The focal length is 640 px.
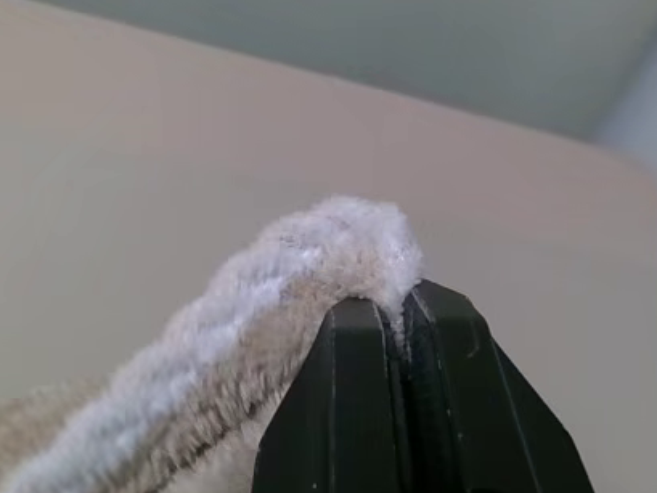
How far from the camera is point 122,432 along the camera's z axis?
8.4 centimetres

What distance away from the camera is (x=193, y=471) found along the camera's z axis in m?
0.084

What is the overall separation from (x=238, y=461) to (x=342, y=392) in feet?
0.078

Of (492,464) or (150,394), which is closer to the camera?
(492,464)

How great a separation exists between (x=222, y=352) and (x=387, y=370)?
0.028m

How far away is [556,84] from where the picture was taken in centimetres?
90.1

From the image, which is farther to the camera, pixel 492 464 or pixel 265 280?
pixel 265 280

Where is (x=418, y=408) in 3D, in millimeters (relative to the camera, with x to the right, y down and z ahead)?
(10, 19, 73)

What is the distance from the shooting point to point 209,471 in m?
0.083

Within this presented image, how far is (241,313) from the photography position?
98mm

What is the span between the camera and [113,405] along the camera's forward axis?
88mm

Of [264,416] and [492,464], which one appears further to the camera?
[264,416]

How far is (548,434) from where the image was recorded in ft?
0.217

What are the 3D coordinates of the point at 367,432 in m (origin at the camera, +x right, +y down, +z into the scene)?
(0.004, 0.019, 0.066)

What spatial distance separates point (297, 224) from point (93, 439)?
5.2 centimetres

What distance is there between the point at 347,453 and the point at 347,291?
38 millimetres

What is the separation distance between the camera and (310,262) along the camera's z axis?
0.105m

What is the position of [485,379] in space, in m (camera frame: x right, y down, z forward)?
(0.018, 0.015, 0.071)

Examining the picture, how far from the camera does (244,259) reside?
112 mm

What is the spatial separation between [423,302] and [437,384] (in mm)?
16

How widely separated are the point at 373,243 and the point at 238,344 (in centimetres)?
2.8
